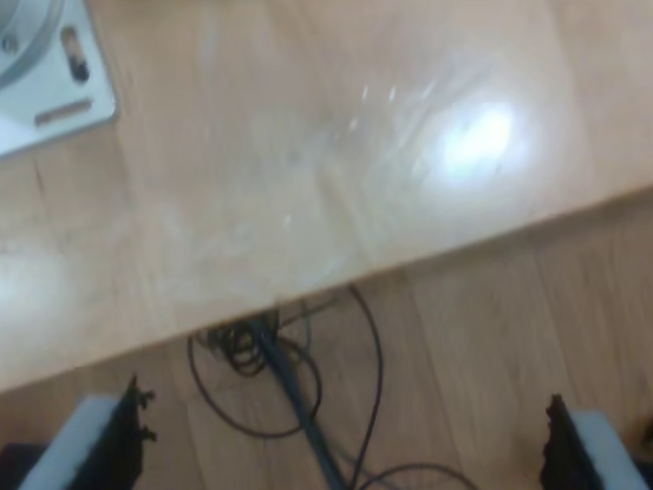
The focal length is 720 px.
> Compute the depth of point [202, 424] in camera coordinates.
I'd estimate 43.8 in.
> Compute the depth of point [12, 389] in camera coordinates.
I'd estimate 14.5 in.
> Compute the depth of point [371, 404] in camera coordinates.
I'd estimate 43.2 in.
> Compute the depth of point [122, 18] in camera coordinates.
I'd estimate 14.0 in.
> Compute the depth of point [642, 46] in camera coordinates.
I'd estimate 12.8 in.
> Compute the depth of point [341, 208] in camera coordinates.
I'd estimate 14.0 in.
